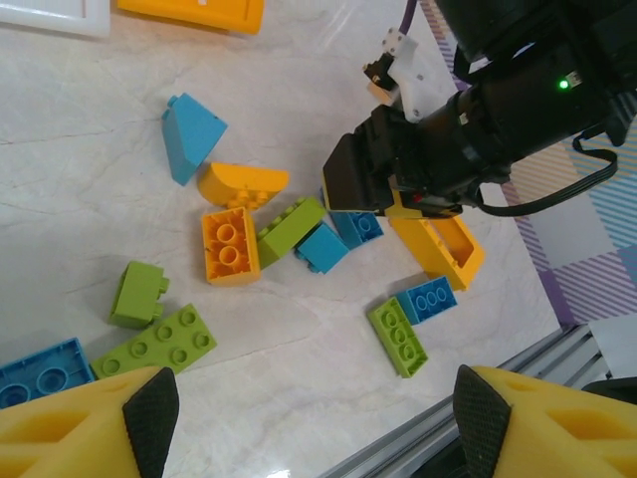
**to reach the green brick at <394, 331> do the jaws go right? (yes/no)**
yes

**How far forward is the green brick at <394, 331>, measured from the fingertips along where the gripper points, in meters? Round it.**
0.20 m

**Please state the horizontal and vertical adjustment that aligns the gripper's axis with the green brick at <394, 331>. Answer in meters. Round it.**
0.07 m to the right and 0.15 m down

